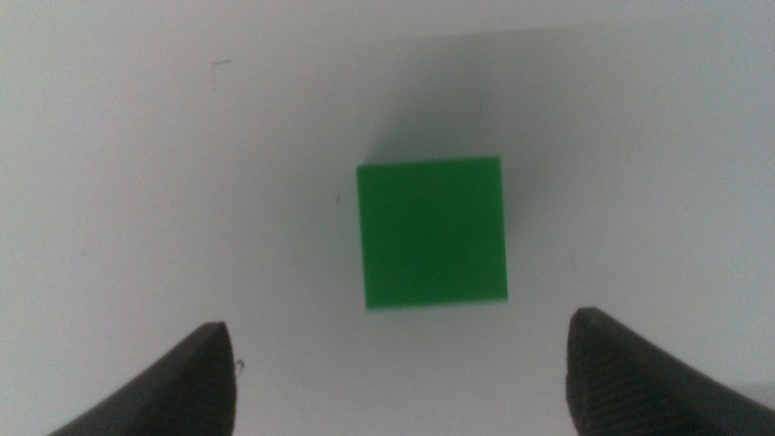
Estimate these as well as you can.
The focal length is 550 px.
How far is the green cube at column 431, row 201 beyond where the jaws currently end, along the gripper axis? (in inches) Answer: Around 2.6 inches.
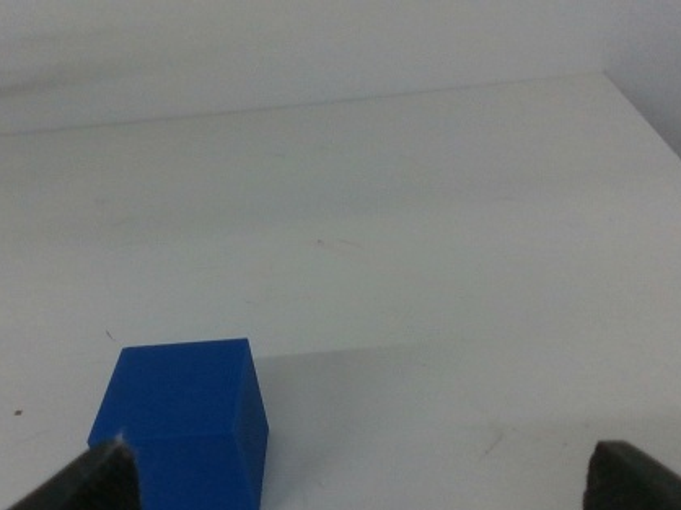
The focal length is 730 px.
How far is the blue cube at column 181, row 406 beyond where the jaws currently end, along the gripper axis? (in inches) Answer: Around 5.1 inches.
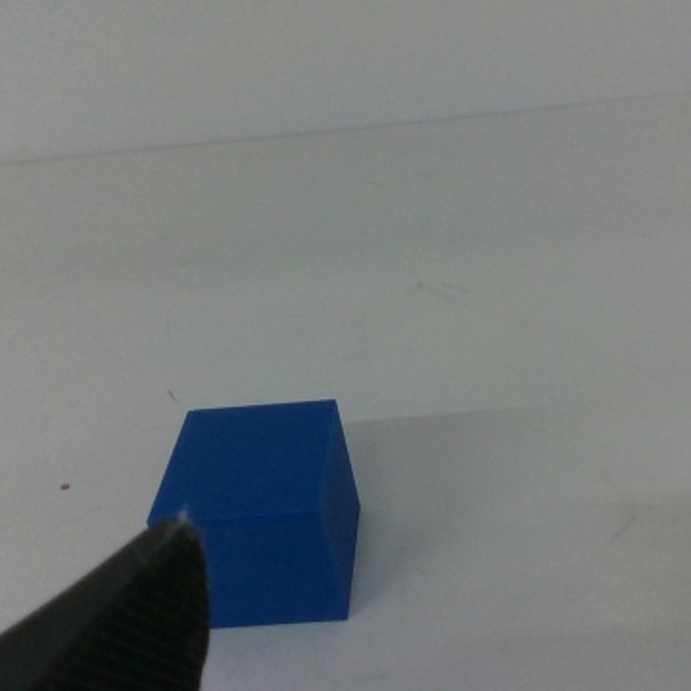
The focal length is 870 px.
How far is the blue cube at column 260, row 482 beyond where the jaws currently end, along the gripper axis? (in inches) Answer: Around 5.0 inches.
